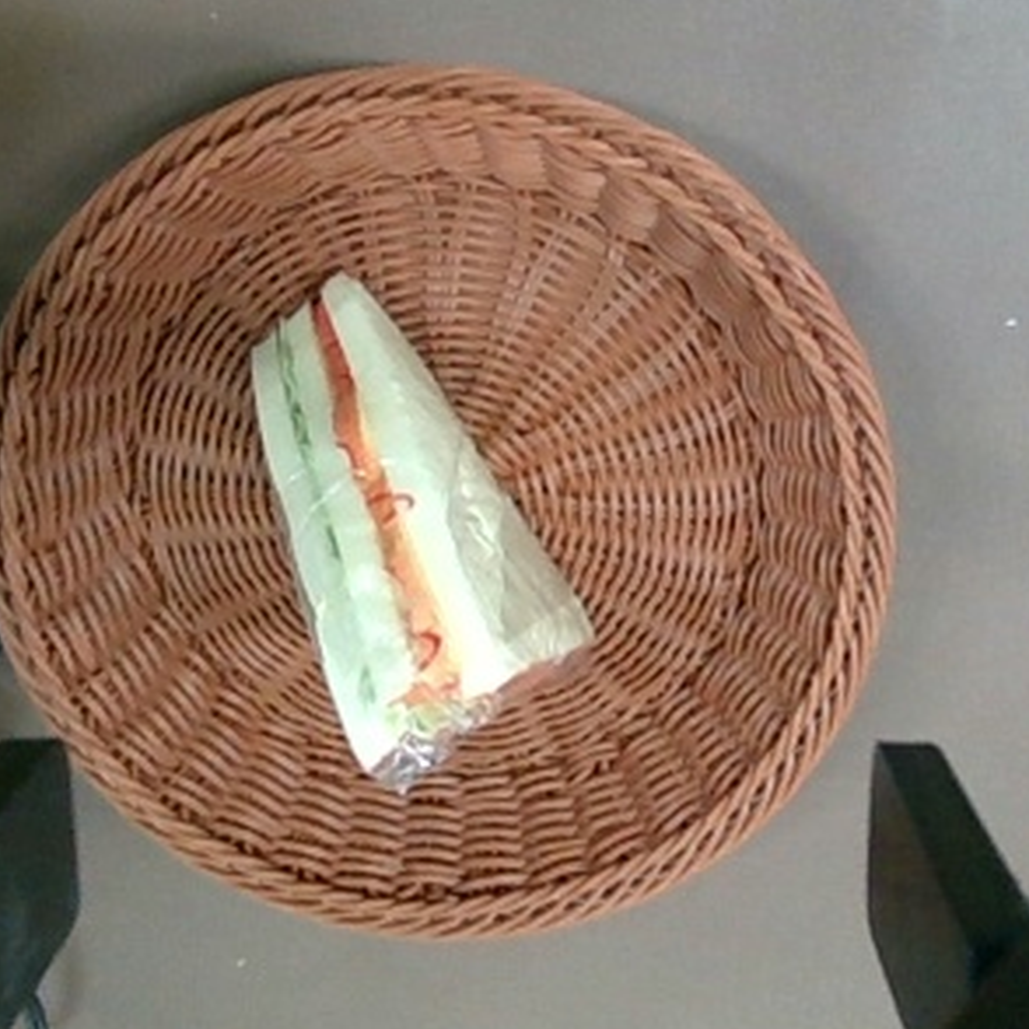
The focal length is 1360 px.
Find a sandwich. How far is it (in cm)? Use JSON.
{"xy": [407, 540], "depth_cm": 38.4}
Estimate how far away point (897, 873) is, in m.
0.13
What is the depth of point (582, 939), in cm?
52.7
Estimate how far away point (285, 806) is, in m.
0.48
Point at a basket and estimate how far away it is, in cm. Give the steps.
Position in the image: (785, 379)
Endpoints: (434, 71), (434, 936)
Size in the image = 936 - 71 = 865 px
Real size ≈ 28.7 cm
Distance from the camera = focal length · real size / size in the image = 1360 · 28.7 / 865 = 45.1 cm
